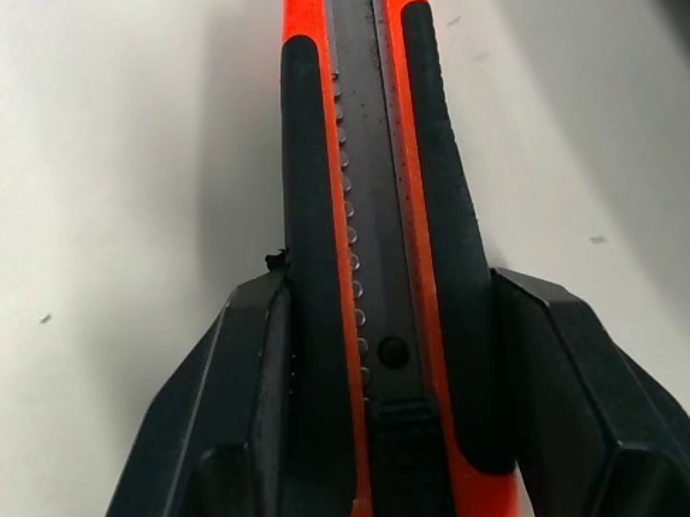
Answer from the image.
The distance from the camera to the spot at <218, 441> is 61 millimeters.
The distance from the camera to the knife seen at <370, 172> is 101 millimeters.
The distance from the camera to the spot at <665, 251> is 104 millimeters.
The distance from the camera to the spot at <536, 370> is 74 millimeters.
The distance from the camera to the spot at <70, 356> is 101 millimeters.
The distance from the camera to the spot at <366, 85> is 106 millimeters.
